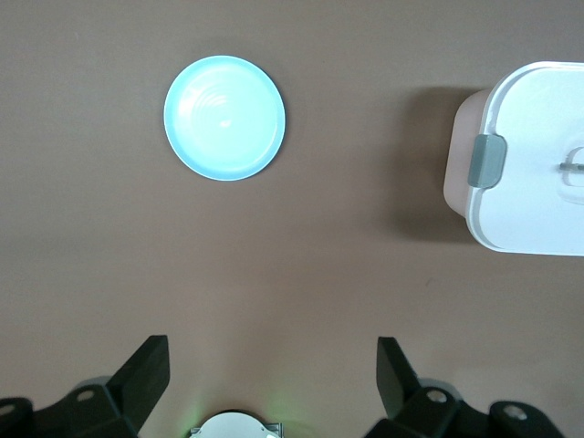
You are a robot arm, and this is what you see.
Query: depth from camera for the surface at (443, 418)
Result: 0.095 meters
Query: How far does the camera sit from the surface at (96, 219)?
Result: 0.595 meters
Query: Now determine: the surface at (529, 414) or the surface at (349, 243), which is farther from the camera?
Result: the surface at (349, 243)
